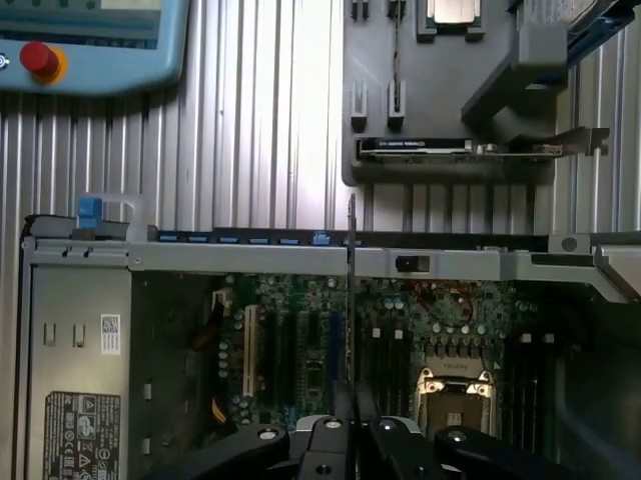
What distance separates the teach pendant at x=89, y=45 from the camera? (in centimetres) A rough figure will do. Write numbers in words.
thirty-nine centimetres
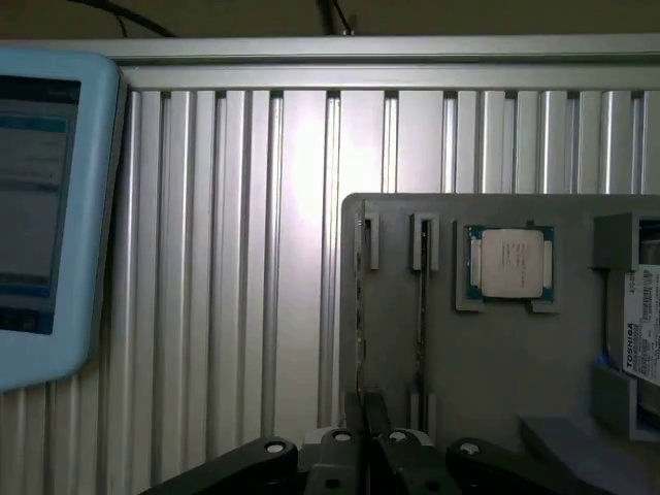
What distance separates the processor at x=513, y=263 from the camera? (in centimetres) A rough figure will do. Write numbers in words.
twenty-five centimetres
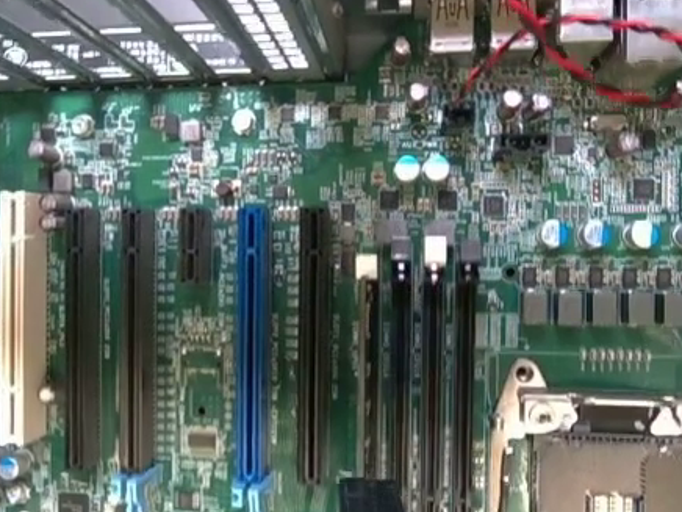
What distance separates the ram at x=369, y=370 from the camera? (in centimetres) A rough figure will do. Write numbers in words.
twenty centimetres
